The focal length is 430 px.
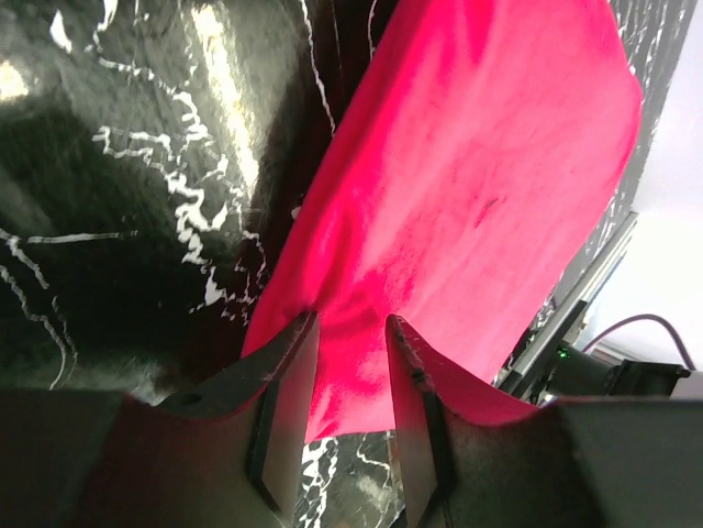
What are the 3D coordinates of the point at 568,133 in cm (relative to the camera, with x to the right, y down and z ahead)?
(10.1, -6.3, 19.9)

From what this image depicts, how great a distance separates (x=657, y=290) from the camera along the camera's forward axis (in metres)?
0.720

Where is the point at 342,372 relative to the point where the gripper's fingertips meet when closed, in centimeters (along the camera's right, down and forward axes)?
(-0.2, 1.9, 0.7)

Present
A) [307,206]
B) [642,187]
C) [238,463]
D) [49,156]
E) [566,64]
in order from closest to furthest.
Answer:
[238,463]
[49,156]
[307,206]
[566,64]
[642,187]

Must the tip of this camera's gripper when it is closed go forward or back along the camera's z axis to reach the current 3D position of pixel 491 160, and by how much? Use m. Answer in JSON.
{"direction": "forward", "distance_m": 0.022}

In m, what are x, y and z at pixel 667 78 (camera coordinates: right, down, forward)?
(0.345, -0.208, 0.465)

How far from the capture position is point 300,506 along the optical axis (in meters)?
0.215

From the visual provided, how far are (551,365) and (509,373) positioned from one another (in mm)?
70

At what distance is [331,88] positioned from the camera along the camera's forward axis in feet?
0.435

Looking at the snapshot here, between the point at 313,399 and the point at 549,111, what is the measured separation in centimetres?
15.3

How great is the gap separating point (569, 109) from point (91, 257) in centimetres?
19.5

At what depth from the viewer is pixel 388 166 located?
130mm

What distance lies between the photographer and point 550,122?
187 mm

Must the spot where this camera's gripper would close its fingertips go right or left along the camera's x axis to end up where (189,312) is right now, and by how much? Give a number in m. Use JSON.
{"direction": "left", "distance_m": 0.046}

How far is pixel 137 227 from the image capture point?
0.104m

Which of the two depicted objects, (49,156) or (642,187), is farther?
(642,187)

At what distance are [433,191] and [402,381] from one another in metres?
0.070

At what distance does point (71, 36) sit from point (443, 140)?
103mm

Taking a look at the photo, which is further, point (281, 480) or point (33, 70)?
point (281, 480)

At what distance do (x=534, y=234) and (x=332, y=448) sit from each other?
151 millimetres

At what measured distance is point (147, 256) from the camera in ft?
0.358

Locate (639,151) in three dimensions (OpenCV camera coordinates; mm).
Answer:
(337, -137, 497)

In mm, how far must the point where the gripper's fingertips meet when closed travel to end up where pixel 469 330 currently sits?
92

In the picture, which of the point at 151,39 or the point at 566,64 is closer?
the point at 151,39

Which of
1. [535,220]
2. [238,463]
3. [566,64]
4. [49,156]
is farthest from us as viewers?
[535,220]

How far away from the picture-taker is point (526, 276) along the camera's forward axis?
23.7 centimetres

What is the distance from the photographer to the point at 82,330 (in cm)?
10.4
